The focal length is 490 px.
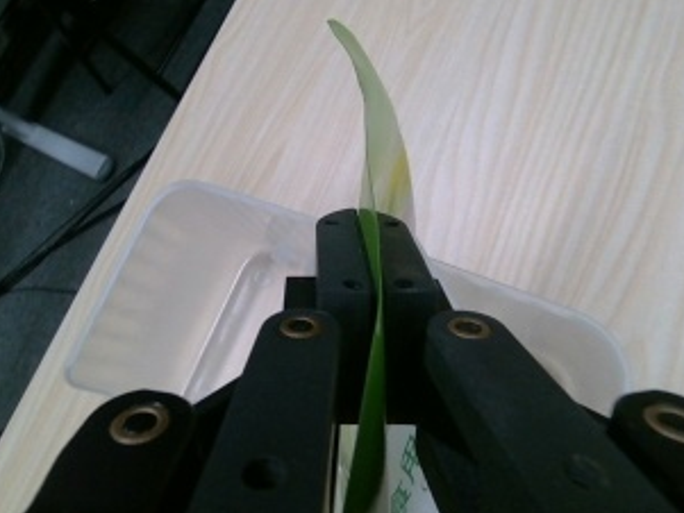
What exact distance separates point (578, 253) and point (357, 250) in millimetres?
208

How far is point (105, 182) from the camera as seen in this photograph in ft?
4.413

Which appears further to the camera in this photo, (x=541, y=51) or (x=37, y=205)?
(x=37, y=205)

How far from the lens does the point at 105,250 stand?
0.384 m

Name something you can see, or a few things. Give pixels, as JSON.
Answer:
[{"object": "pouch", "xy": [382, 150]}]

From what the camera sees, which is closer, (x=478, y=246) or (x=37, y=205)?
(x=478, y=246)

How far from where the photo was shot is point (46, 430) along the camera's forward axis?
0.349 m

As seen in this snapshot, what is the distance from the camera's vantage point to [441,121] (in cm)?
31.9

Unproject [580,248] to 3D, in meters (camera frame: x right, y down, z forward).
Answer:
(0.128, -0.004, 0.270)

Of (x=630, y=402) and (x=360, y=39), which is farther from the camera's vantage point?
(x=360, y=39)

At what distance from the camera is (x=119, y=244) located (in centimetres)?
38.1

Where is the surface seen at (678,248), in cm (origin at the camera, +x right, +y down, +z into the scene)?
(17.0, -0.4, 25.5)

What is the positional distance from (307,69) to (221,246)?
156mm

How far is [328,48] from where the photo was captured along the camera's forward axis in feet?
1.212

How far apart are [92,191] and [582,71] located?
1356 millimetres

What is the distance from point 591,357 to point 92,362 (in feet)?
0.790

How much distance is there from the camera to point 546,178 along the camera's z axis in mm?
287

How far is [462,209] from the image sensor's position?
298mm
